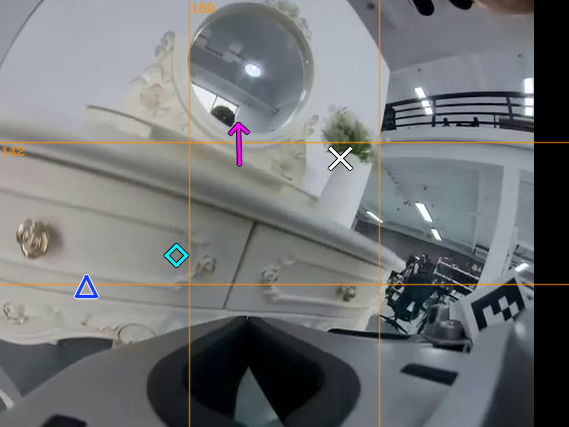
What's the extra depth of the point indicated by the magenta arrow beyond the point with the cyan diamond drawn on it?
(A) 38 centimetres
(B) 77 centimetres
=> A
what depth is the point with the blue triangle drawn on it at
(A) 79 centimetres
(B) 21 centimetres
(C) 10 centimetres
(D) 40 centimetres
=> C
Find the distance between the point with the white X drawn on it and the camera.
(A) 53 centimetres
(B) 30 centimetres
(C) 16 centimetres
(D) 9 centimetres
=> A
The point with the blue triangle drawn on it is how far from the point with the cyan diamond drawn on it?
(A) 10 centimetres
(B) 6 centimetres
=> A
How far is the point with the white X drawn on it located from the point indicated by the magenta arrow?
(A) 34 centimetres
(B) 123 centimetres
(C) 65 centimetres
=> A
